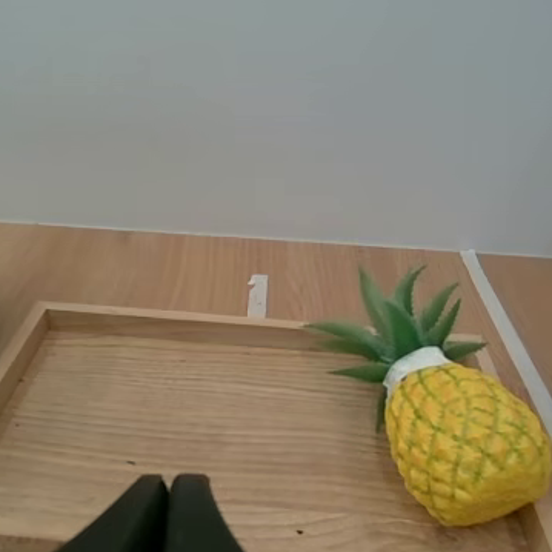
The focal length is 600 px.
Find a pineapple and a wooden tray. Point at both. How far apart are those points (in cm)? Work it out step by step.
Pineapple: at (472, 451), depth ≈ 22.1 cm
Wooden tray: at (100, 397), depth ≈ 31.1 cm
Offset across the image ≈ 16.0 cm
Depth offset = 31.1 − 22.1 = 9.0 cm
Distance = √(offset across the image² + depth offset²) = √(16.0² + 9.0²) = 18.4 cm
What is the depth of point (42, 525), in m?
0.230
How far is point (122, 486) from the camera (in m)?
0.264
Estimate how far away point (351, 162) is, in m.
0.443
